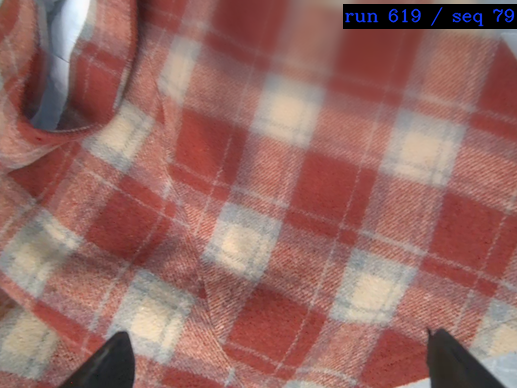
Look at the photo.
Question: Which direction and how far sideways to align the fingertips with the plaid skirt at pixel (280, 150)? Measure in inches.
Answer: right by 0.1 in

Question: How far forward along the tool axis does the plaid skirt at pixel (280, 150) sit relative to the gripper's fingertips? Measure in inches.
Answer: around 6.3 in

